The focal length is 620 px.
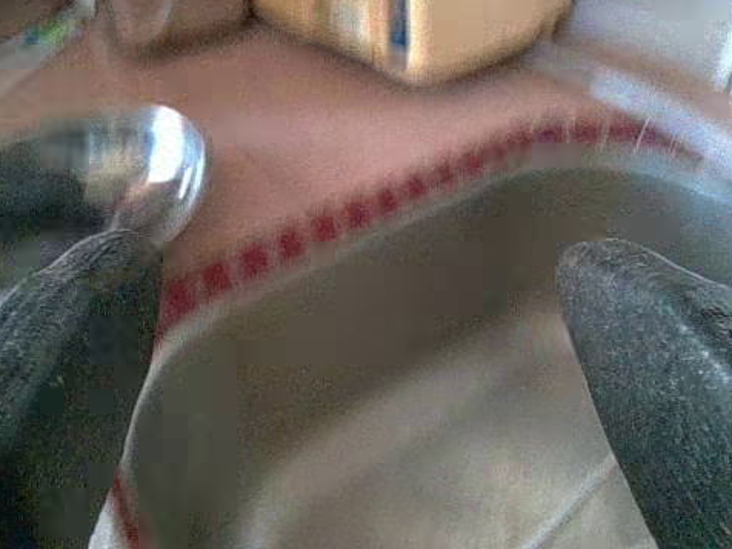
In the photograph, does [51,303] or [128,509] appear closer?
[51,303]

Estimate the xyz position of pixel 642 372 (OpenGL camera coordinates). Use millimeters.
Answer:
(34, -12, -79)

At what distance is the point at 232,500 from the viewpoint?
1.133 feet

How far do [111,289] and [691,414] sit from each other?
0.070 metres

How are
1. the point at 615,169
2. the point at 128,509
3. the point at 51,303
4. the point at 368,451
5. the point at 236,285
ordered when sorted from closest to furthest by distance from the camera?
the point at 51,303, the point at 128,509, the point at 236,285, the point at 615,169, the point at 368,451

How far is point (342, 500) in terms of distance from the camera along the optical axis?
1.205 ft

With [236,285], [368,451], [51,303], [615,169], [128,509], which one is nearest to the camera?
[51,303]

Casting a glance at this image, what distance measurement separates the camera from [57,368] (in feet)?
0.205

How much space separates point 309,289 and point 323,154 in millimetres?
86

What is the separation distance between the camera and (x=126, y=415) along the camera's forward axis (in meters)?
0.080

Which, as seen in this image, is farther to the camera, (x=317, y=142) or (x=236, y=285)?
(x=317, y=142)

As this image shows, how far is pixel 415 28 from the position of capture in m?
0.347

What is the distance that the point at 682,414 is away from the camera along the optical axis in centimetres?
7.1

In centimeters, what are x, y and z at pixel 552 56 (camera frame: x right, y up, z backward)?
(12.5, 14.7, -40.6)

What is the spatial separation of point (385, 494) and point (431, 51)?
0.265 metres

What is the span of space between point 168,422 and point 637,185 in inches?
10.85

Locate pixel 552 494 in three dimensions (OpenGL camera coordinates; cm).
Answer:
(10.7, -12.6, -36.5)

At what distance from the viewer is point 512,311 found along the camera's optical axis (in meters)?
0.420

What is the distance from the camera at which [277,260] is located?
29.6cm

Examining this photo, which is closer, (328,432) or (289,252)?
(289,252)

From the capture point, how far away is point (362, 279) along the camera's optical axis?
332mm

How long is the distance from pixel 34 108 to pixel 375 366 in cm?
30.6

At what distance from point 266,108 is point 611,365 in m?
0.348
